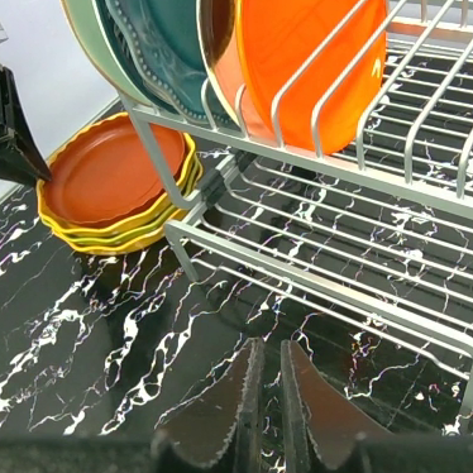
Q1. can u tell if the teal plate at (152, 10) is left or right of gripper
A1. left

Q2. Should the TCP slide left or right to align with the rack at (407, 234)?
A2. right

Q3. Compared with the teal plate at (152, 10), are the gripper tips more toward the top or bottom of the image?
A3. bottom

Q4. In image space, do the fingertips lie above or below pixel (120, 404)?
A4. above

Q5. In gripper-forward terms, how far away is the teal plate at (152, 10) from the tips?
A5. 22.8 centimetres

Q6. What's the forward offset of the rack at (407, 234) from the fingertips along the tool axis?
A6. 28.4 centimetres

